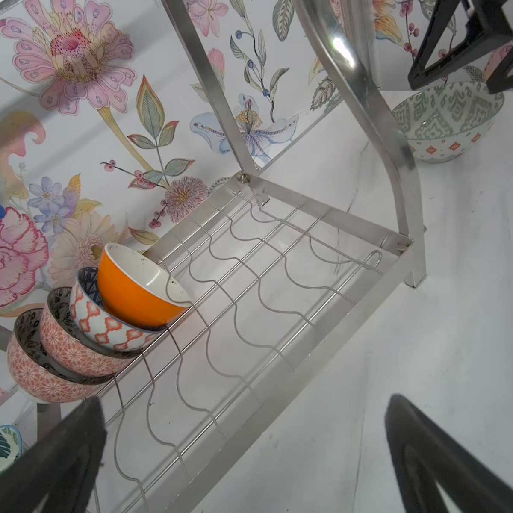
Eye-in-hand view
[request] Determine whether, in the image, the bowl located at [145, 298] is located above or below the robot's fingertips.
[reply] above
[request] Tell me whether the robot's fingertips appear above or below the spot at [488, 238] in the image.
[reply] below
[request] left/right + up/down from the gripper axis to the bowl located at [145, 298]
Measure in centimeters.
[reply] left: 10.0 and down: 8.1
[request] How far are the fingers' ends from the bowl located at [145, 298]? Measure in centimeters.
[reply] 21.6
